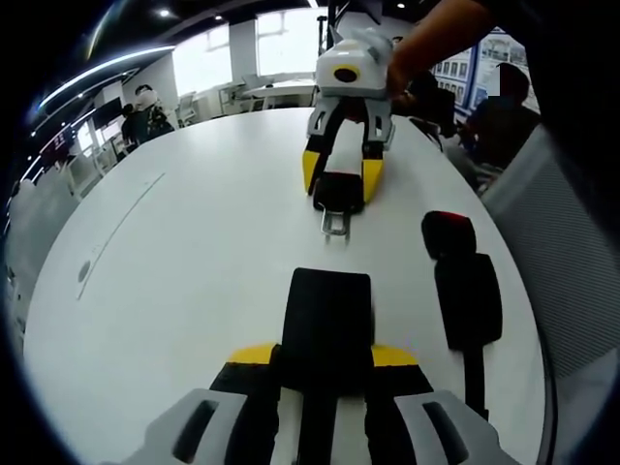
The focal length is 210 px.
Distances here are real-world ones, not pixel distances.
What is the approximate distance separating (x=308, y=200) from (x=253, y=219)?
0.066 meters

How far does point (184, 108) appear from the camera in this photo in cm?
315.4

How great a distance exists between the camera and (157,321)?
0.132 metres

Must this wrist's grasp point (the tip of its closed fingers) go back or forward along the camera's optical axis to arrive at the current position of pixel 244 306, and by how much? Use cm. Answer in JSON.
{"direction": "forward", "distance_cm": 3.2}

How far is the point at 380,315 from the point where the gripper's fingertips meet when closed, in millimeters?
50

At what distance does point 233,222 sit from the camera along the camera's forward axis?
209 mm

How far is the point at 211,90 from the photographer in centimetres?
332.5

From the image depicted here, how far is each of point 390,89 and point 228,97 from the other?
5.234m

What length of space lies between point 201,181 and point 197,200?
5.5cm

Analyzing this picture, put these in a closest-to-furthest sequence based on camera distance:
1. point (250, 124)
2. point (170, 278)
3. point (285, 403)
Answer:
1. point (285, 403)
2. point (170, 278)
3. point (250, 124)

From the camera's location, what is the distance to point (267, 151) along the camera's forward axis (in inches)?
13.02

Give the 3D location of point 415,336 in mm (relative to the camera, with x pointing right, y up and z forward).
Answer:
(70, -65, 130)

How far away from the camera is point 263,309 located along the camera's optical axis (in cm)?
14.7

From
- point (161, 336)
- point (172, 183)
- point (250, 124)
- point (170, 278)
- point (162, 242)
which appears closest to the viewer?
point (161, 336)

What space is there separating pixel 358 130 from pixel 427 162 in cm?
18.4

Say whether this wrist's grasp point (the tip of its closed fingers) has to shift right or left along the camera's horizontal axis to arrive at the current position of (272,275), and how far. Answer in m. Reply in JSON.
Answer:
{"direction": "left", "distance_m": 0.043}

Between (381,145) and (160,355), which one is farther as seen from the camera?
(381,145)

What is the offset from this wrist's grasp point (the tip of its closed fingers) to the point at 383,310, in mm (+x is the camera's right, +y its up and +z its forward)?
(44, 12, 29)

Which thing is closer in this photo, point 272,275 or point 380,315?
point 380,315

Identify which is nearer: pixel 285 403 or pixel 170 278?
pixel 285 403

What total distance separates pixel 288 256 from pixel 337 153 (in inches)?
8.76

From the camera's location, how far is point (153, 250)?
18.5 centimetres

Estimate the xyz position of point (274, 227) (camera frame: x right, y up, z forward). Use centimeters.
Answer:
(-4.6, 2.2, 20.3)

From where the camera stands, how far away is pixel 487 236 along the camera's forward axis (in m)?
0.195

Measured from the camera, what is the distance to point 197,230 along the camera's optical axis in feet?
0.667

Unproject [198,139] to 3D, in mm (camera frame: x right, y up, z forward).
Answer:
(-345, 307, 444)

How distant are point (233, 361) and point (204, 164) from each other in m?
0.367
